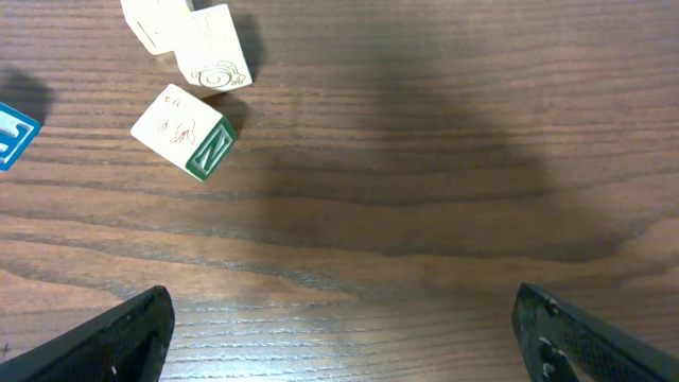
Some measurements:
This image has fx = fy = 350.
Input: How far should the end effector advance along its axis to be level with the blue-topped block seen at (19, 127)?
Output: approx. 94 millimetres
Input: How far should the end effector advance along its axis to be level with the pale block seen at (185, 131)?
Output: approx. 78 millimetres
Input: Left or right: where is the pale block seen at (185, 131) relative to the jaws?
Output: left
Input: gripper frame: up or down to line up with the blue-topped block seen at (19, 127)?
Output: up
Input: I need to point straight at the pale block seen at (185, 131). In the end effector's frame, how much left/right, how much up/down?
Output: left 68 millimetres, then up 31 millimetres
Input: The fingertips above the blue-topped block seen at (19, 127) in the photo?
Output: nope
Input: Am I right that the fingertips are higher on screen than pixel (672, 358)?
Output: yep
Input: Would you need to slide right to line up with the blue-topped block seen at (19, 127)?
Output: nope
